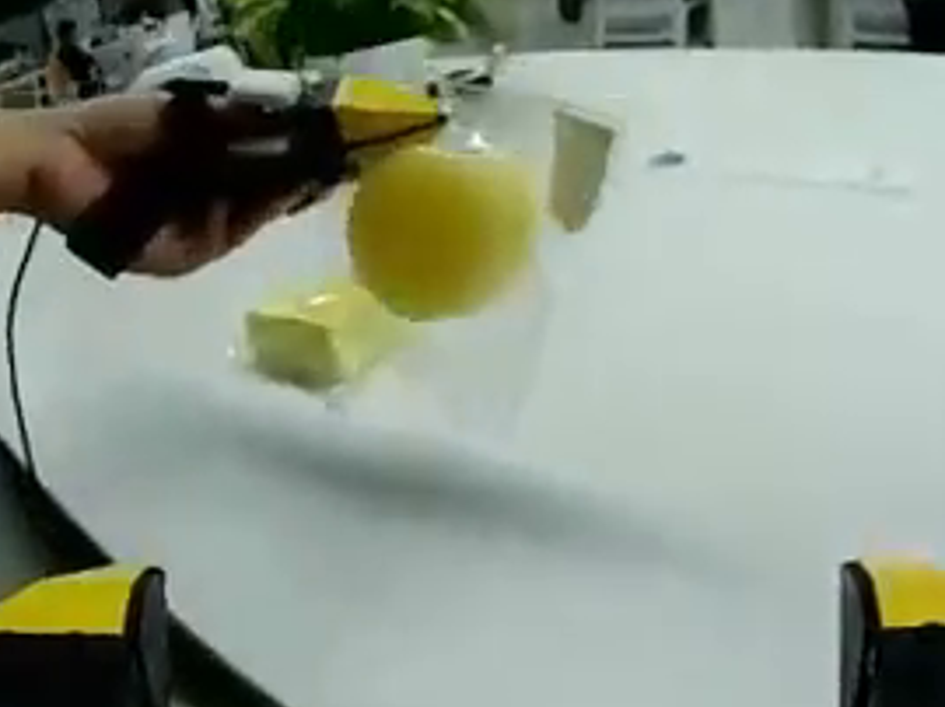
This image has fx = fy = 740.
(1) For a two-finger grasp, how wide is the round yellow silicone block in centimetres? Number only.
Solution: 8.0
